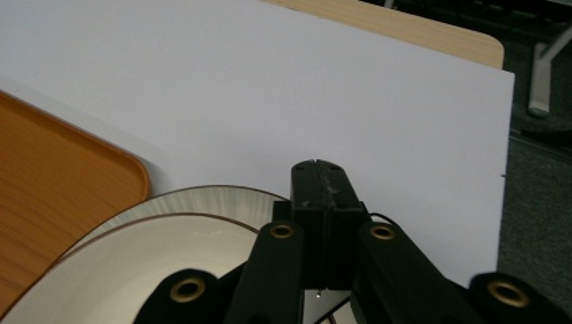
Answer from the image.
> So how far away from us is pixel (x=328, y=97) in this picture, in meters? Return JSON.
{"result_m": 0.256}
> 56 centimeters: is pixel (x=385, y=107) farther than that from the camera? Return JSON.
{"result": false}
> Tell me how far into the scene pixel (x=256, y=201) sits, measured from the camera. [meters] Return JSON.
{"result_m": 0.166}
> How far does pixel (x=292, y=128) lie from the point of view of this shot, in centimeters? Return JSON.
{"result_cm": 23.6}
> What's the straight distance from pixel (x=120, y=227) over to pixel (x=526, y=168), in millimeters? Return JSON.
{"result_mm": 1364}
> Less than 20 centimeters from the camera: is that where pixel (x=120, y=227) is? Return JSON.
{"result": true}
